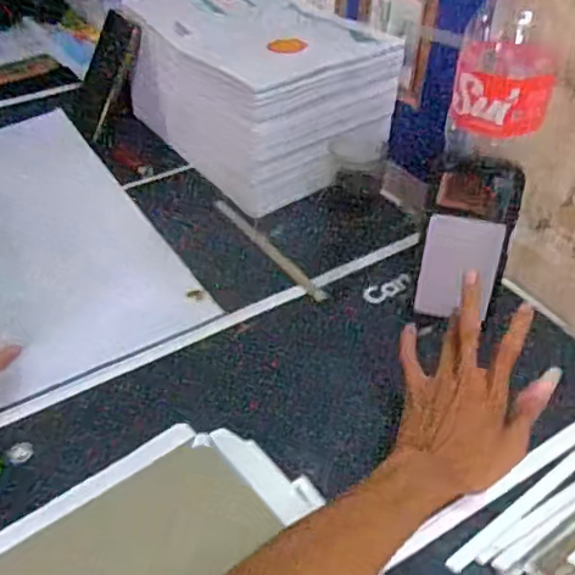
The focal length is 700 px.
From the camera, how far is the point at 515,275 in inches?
32.41

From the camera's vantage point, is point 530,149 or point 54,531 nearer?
point 54,531

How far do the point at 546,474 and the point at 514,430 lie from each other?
0.226 feet

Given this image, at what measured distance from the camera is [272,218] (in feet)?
2.725

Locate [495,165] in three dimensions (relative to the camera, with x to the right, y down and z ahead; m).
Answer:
(0.183, -0.108, 0.620)

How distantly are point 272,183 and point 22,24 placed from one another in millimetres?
510

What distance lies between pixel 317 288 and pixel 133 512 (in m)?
0.303

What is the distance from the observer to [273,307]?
28.29 inches

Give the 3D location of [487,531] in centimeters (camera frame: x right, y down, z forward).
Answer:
(15.5, 18.9, 53.8)

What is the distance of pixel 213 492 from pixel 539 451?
27.7cm

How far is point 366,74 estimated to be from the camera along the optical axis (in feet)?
2.660

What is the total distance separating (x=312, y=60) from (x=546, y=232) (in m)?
0.317

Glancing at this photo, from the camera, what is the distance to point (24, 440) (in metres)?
0.590

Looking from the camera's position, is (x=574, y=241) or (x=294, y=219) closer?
(x=574, y=241)

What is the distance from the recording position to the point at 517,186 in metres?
0.626

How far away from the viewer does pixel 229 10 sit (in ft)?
2.936

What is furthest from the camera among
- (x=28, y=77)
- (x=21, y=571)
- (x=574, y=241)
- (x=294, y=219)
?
(x=28, y=77)

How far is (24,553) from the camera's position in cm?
52.2

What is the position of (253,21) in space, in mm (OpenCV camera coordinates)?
(-41, -326, 861)

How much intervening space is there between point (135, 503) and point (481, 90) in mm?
451

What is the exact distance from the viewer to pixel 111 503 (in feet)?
1.817

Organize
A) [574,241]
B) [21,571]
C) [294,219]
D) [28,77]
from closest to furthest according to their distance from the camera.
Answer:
[21,571], [574,241], [294,219], [28,77]
